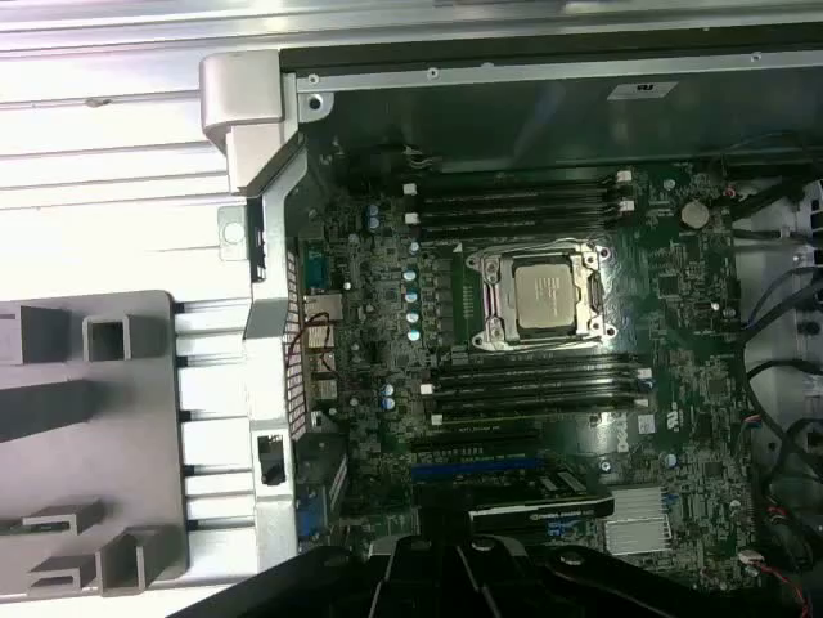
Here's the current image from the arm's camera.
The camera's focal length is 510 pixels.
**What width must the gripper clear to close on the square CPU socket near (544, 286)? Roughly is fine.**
4cm

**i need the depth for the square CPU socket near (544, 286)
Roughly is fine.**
35cm

